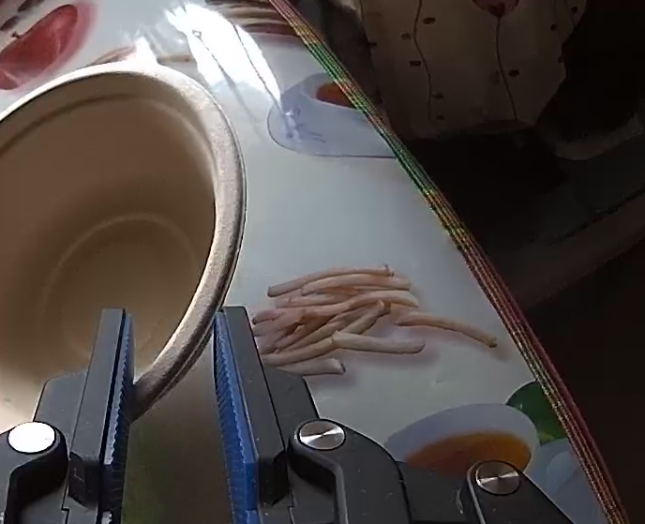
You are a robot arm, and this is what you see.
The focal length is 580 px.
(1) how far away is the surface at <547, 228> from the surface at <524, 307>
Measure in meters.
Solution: I get 0.082 m.
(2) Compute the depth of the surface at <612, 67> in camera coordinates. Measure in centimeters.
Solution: Close to 51.6 cm.
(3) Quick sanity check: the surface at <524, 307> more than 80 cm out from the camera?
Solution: no
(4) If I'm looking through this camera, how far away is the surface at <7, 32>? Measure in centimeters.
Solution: 38.4 cm or so.
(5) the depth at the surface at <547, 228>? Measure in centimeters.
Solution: Roughly 56.2 cm.
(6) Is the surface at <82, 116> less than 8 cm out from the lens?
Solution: no
